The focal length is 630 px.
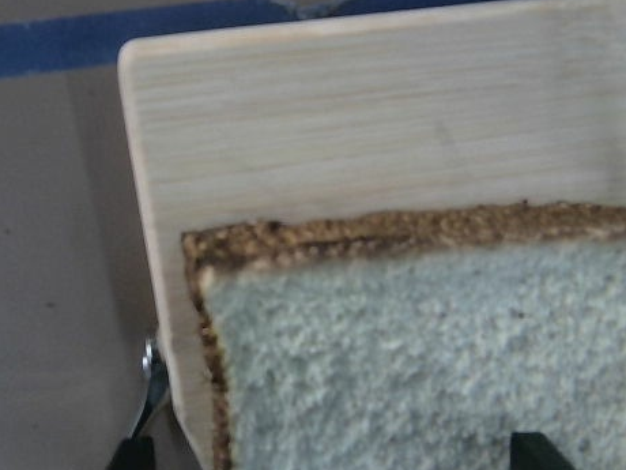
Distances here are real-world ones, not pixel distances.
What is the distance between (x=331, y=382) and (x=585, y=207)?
2.73 inches

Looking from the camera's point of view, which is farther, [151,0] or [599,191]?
[599,191]

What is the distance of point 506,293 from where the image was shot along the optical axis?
0.131 meters

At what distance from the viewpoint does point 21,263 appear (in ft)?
0.438

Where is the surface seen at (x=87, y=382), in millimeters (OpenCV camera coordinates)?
(-53, 34, 146)

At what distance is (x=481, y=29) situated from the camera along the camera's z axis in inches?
5.09

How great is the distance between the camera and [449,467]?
0.142 meters

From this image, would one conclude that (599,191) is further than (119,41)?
Yes

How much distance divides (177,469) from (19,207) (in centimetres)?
7.7

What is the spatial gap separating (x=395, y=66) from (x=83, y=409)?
105 millimetres

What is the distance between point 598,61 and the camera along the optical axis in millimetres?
137

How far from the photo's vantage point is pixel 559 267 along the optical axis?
0.132 meters

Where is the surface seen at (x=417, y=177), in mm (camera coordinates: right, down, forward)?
(22, -12, 135)

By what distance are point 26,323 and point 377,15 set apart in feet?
0.332

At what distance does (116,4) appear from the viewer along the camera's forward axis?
122 millimetres

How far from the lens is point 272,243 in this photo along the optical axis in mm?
120

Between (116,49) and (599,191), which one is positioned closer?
(116,49)

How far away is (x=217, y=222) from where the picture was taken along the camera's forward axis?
12.8 centimetres

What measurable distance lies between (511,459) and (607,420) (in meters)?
0.024

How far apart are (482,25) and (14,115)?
9.6cm

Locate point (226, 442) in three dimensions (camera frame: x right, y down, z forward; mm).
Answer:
(-17, 41, 125)
